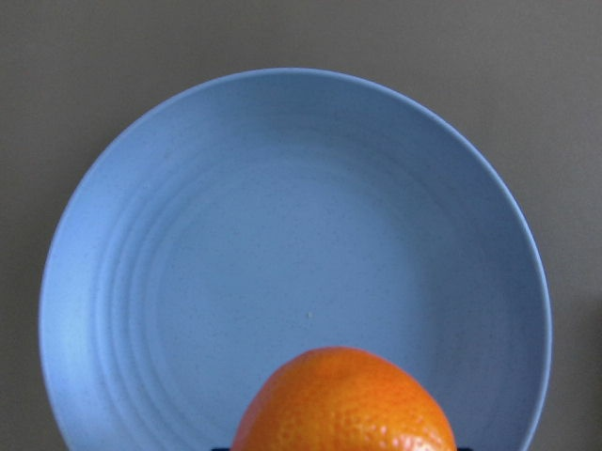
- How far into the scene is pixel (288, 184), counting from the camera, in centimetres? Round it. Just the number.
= 22
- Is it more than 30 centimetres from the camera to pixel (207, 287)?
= no
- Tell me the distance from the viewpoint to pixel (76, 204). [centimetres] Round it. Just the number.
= 21
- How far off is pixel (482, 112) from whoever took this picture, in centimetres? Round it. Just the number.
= 22
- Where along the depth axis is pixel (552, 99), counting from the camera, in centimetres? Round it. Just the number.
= 21
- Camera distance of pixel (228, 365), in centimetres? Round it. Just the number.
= 22
